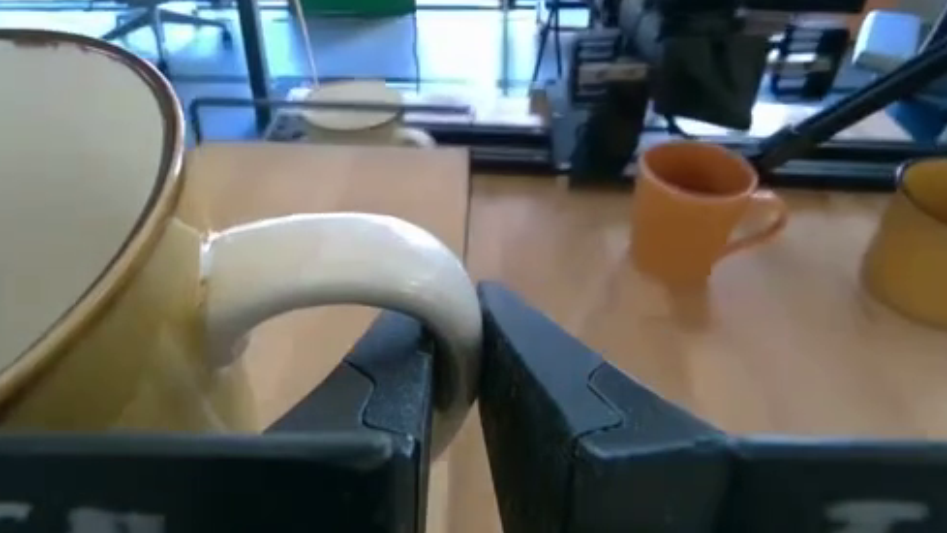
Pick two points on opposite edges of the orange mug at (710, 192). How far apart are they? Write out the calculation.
Actual size ≈ 11.6 cm
Edges: (706, 279), (713, 144)
Size in pixels = √((713 - 706)² + (279 - 144)²) = 135 px
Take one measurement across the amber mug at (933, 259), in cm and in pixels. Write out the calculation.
Actual size ≈ 13.4 cm
Edges: (933, 159), (933, 324)
Size in pixels = 324 - 159 = 165 px
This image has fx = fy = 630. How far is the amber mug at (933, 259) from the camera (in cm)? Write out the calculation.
Distance = focal length × actual size / size in pixels = 630 × 13.4 / 165 = 51.2 cm
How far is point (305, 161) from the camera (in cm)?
44.4
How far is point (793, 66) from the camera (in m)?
0.437
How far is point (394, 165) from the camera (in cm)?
43.5
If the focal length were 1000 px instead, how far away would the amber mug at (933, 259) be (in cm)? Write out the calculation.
Distance = focal length × actual size / size in pixels = 1000 × 13.4 / 165 = 81.2 cm
